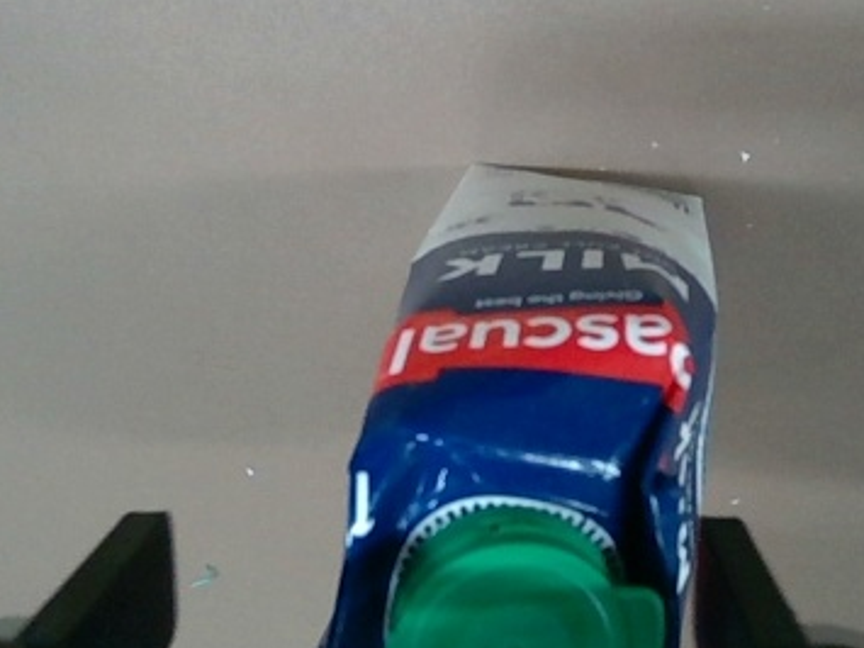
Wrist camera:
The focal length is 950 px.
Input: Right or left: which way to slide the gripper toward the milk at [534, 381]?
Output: Confirmed: right.
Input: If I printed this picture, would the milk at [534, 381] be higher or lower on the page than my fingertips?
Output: In the picture, the milk at [534, 381] appears higher than the fingertips.
